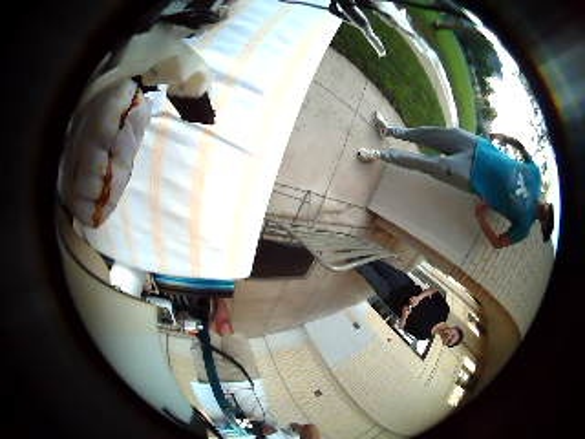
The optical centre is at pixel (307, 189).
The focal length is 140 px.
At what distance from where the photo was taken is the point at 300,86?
155 mm

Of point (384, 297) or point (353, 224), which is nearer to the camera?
point (384, 297)

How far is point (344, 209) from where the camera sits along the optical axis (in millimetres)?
1370

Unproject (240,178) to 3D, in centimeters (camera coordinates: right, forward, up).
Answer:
(-8.6, 16.9, 3.0)

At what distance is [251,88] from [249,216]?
17.4 centimetres

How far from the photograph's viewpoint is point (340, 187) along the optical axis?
1.24m

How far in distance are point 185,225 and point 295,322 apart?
292.1cm

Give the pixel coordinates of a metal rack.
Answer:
(320, 229)

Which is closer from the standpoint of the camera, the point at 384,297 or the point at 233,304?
the point at 384,297

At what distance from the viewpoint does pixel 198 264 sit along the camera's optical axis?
179mm

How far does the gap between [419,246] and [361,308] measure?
3.12m

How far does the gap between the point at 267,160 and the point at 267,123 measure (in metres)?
0.05

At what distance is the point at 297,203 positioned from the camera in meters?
1.08

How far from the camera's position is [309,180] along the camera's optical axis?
1.06 metres

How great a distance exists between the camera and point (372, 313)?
9.066 feet

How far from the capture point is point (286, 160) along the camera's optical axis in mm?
915

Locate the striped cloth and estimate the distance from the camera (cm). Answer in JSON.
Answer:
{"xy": [211, 156], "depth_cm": 14.1}

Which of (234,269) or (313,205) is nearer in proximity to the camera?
(234,269)

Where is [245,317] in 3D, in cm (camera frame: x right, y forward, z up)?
(-79.3, 136.8, -152.4)
